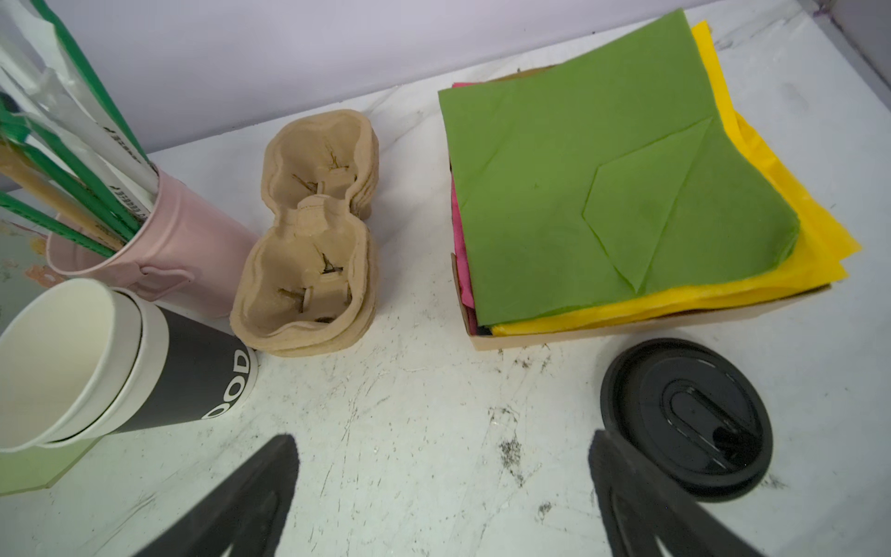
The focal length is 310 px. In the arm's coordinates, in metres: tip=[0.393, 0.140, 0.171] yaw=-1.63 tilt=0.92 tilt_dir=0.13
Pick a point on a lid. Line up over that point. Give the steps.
Lid: pixel (685, 420)
Where the gripper would land: (486, 432)
Offset right in the picture ≈ 0.123 m
Offset up in the picture ≈ 0.006 m
Picture right, in the arm's axes = (cos(yaw), sin(yaw)) = (cos(-1.63), sin(-1.63)) = (-0.059, -0.998)
Picture up, in the arm's axes = (-sin(yaw), cos(yaw)) = (0.998, -0.059)
Move = offset right × picture right + offset up × picture up = 0.123 × (-0.059, -0.998) + 0.006 × (0.998, -0.059) = (-0.001, -0.123) m
New position = tip + move = (0.393, 0.140) + (-0.001, -0.123) = (0.392, 0.017) m
Distance to move = √((-0.001)² + (-0.123)²) = 0.123 m
Already lined up (within 0.02 m)? 0.123 ≥ 0.02, so no
